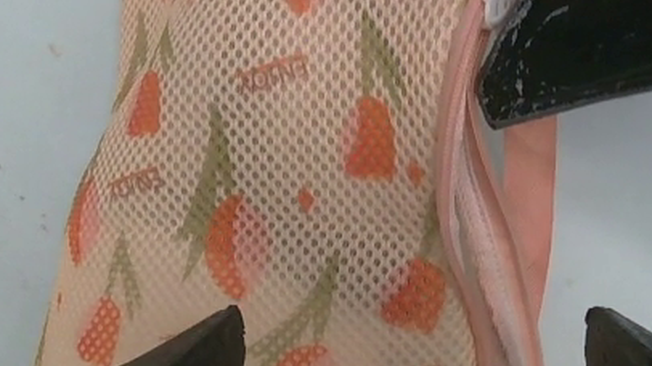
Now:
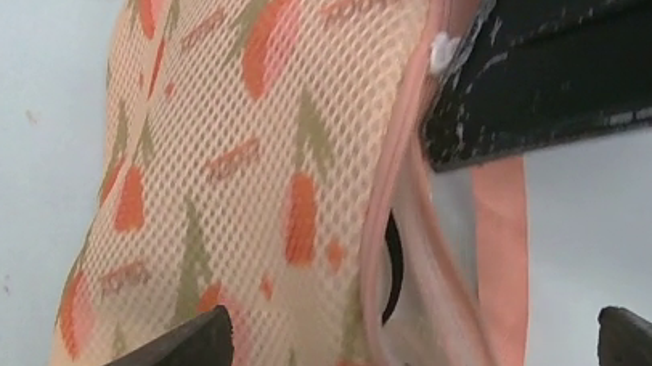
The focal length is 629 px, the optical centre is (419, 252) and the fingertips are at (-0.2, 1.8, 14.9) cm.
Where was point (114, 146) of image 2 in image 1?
[132, 59]
